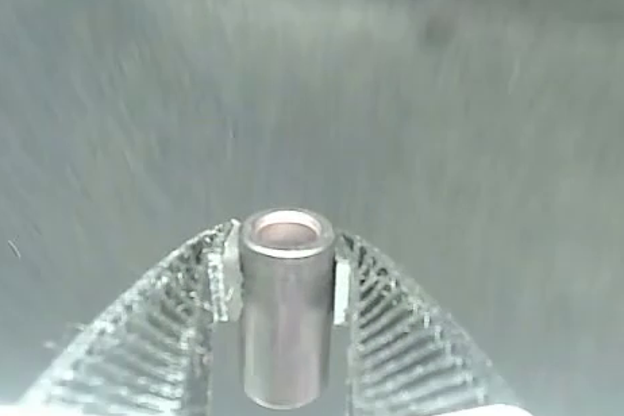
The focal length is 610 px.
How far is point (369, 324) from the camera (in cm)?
10.3
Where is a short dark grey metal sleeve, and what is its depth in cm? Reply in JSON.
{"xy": [277, 374], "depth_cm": 12.8}
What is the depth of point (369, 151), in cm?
22.5
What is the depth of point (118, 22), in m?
0.244
